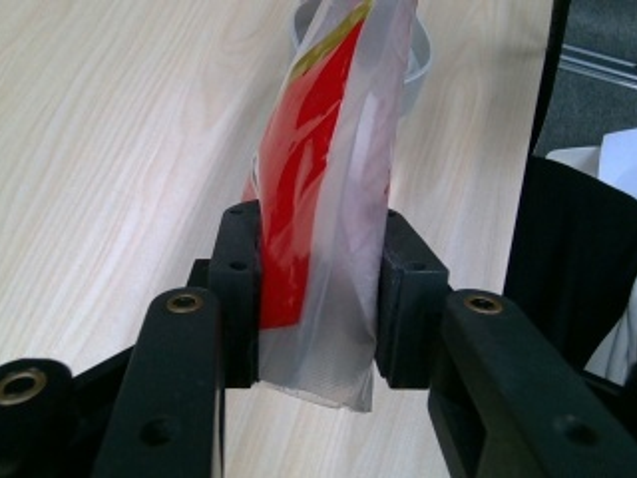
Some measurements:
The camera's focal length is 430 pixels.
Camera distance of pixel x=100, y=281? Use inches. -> About 11.2 in
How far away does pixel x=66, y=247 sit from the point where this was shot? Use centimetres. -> About 29.0 cm
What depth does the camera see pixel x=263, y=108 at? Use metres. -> About 0.346 m
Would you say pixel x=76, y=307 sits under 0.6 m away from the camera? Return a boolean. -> True
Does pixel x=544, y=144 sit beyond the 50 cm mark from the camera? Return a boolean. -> True
